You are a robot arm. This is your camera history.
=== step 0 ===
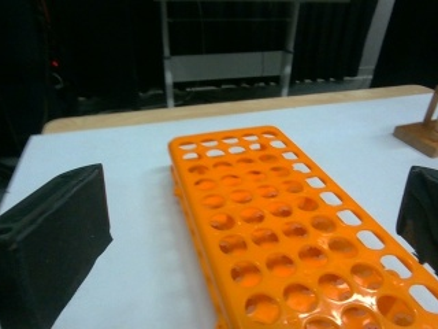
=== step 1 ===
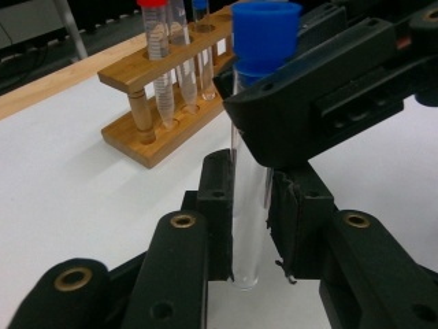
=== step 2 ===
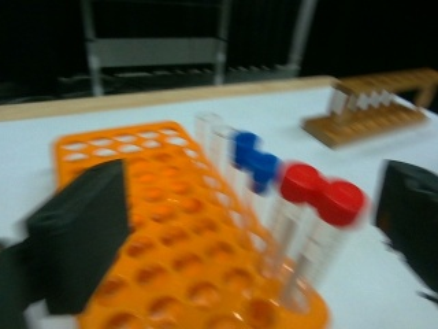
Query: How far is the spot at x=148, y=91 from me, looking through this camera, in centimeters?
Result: around 200.1 cm
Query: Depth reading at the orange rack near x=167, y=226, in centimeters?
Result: around 20.0 cm
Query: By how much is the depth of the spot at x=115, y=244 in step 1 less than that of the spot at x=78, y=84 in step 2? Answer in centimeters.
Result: 177.5 cm
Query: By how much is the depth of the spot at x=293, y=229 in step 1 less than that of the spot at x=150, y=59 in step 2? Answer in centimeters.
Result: 165.9 cm
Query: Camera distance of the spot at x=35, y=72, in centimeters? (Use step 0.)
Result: around 122.8 cm
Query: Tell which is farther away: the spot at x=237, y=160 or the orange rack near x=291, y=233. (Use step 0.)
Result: the spot at x=237, y=160
